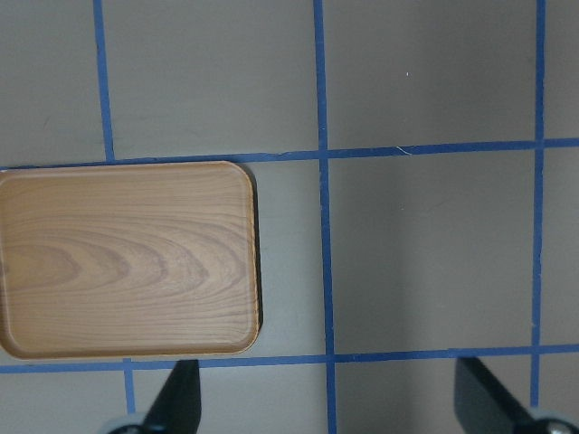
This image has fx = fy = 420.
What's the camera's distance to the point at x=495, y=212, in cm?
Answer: 48.0 cm
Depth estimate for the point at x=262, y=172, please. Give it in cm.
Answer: 48.0 cm
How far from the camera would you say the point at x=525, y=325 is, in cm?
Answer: 49.3 cm
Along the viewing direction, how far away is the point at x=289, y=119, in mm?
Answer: 474 mm
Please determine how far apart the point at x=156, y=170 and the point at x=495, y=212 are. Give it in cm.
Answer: 39.1 cm
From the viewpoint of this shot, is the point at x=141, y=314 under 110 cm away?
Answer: yep
